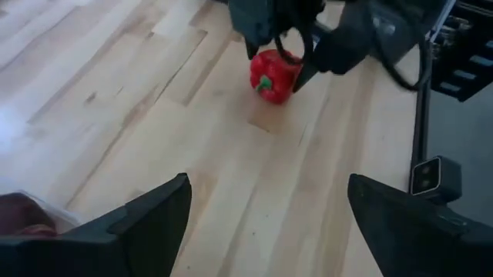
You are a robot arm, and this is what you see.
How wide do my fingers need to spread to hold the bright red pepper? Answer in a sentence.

To grasp the bright red pepper, the gripper must open about 6.6 cm.

